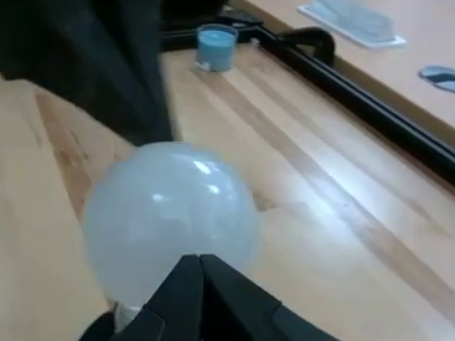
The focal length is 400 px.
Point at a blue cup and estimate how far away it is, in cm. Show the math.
Location: (216, 45)
Edges: (197, 47), (234, 47)
Apparent size = 234 - 197 = 37 px
Real size: about 4.6 cm
Depth = focal length * real size / apparent size = 400 * 4.6 / 37 = 49.7 cm
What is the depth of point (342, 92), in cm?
46.8
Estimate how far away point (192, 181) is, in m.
0.126
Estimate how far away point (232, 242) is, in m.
0.125
